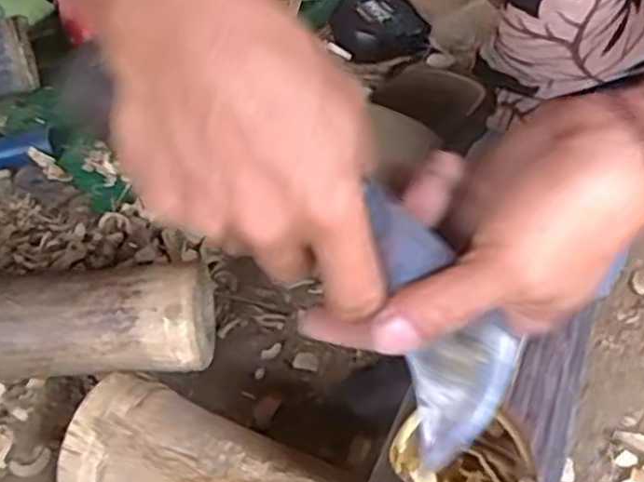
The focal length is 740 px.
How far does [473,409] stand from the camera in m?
0.307

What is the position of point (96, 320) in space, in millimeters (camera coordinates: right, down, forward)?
(-124, 44, 395)

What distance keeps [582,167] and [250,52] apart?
0.121 metres

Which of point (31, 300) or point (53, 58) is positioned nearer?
point (31, 300)

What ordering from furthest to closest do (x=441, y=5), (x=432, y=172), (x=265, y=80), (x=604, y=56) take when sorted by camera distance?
(x=441, y=5) > (x=604, y=56) > (x=432, y=172) > (x=265, y=80)

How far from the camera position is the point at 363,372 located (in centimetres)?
45.7

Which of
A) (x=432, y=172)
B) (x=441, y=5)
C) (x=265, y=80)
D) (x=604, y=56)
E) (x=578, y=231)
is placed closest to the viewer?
(x=265, y=80)

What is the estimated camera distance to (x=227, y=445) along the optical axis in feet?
1.225

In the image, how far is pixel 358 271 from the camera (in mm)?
271

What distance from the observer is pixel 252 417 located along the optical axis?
43.4 cm

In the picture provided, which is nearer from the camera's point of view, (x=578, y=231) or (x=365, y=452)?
(x=578, y=231)

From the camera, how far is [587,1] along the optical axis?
0.302 m

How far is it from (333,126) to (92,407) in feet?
0.731

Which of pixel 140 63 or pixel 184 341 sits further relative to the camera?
pixel 184 341

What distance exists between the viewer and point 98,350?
40.0 centimetres

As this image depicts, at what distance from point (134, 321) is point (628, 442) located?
0.898 feet

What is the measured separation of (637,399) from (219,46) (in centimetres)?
33.7

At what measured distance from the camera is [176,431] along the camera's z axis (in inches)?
14.84

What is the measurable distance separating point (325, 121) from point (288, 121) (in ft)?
0.044

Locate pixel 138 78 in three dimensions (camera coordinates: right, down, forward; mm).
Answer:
(-62, -55, 242)

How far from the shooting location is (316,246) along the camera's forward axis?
0.878ft

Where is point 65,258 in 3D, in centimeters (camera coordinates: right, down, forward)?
(-17.8, 1.2, 49.5)

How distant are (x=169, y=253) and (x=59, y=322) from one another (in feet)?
0.437
